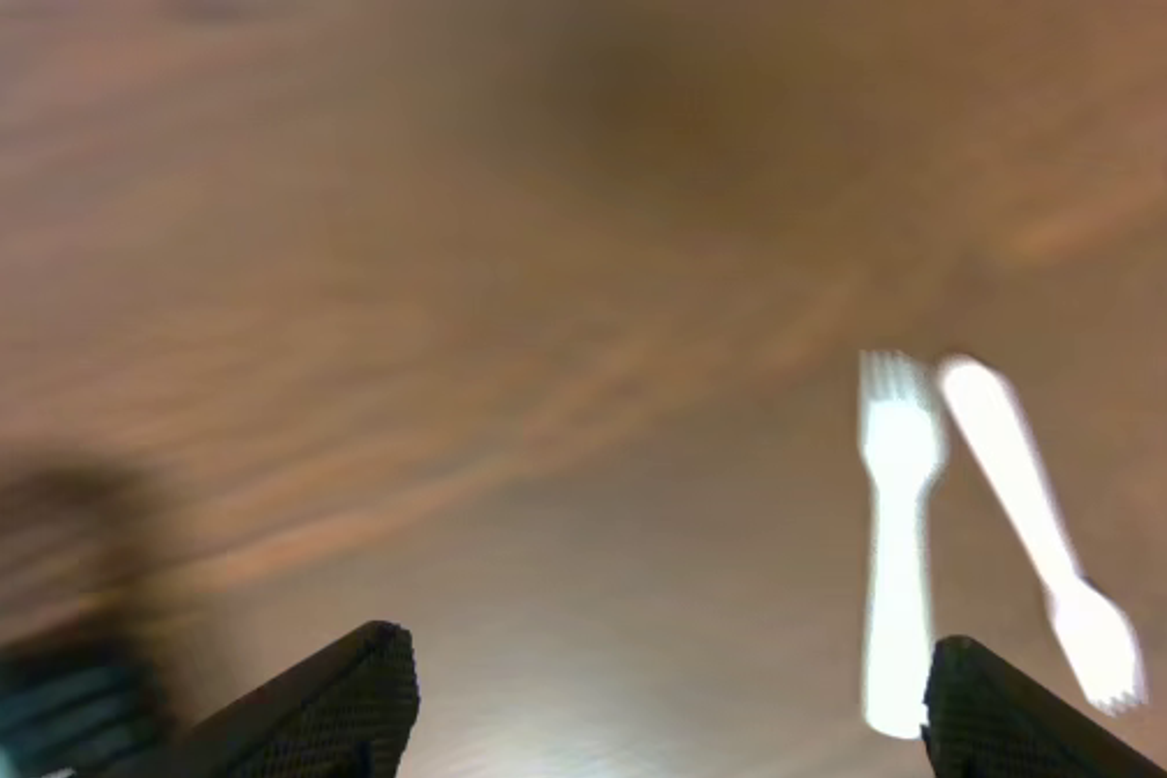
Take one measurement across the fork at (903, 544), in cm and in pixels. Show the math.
True span ≈ 16.2 cm
Endpoints: (903, 357), (903, 737)
Span in the image = 737 - 357 = 380 px
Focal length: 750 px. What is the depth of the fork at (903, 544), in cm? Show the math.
Distance = focal length · true span / span in the image = 750 · 16.2 / 380 = 32.0 cm
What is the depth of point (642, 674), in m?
0.317
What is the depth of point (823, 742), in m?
0.316
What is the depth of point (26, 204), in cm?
32.9
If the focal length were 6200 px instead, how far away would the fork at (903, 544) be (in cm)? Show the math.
Distance = focal length · true span / span in the image = 6200 · 16.2 / 380 = 264.3 cm
